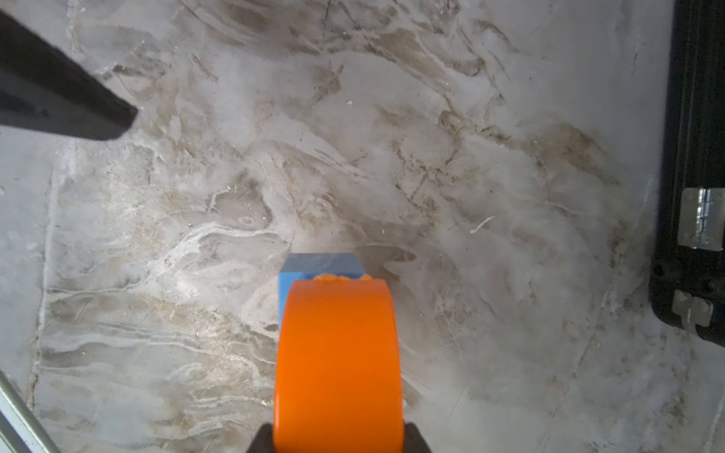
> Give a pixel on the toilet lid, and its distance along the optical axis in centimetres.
I can't tell, because I don't see any toilet lid.
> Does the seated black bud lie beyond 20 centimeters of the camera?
I don't see the seated black bud anywhere in the frame.
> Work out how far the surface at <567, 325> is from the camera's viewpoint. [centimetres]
24.4 centimeters from the camera.
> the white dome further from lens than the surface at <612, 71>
This photo doesn't show any white dome.
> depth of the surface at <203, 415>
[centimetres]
Approximately 21.5 centimeters.
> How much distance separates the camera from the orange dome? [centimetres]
About 8.3 centimeters from the camera.
